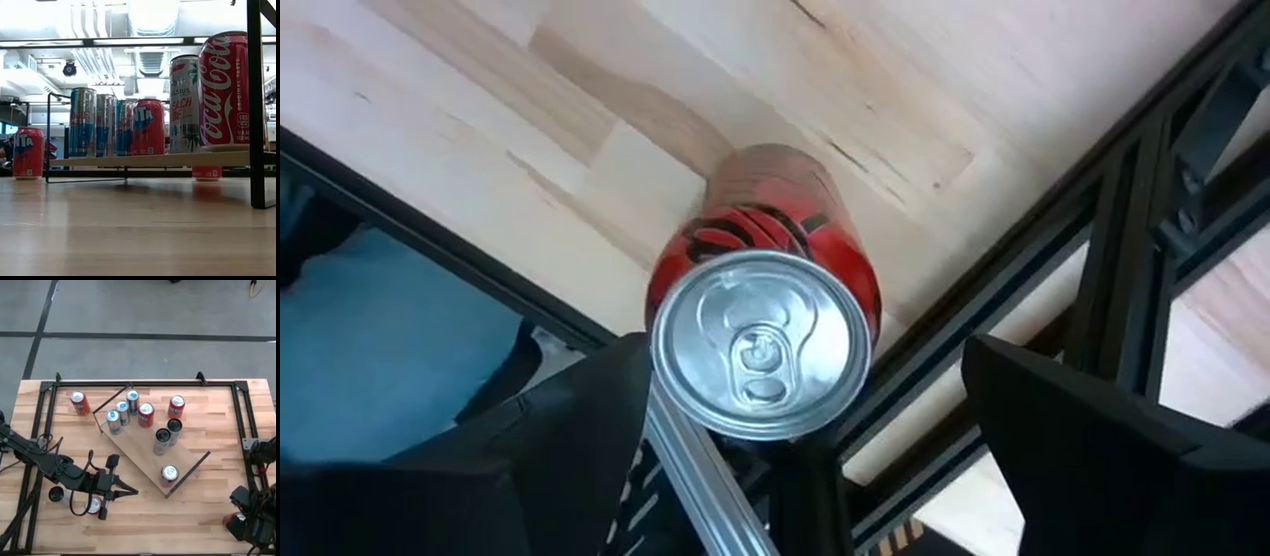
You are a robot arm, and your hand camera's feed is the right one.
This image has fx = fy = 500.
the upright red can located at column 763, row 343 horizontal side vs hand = Left.
